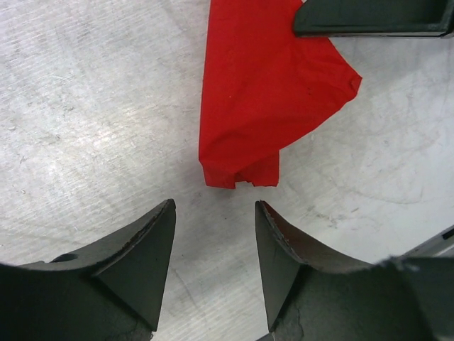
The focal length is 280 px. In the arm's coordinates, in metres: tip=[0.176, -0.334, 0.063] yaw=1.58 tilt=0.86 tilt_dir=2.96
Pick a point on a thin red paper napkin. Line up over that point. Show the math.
Thin red paper napkin: at (273, 83)
Going straight down, the gripper lands at: (204, 194)
Error right in the picture: about 0.041 m
Error up in the picture: about 0.073 m
Picture right, in the arm's axes = (cos(yaw), sin(yaw)) = (cos(1.58), sin(1.58)) = (-0.009, 1.000)
Picture up, in the arm's axes = (-sin(yaw), cos(yaw)) = (-1.000, -0.009)
Move = error right * picture right + error up * picture up = 0.041 * (-0.009, 1.000) + 0.073 * (-1.000, -0.009) = (-0.073, 0.040) m
Target = tip + move = (0.176, -0.334) + (-0.073, 0.040) = (0.103, -0.294) m
Length of the move = sqrt((-0.073)^2 + 0.040^2) = 0.083 m
Already lined up (within 0.02 m)? 0.083 >= 0.02, so no
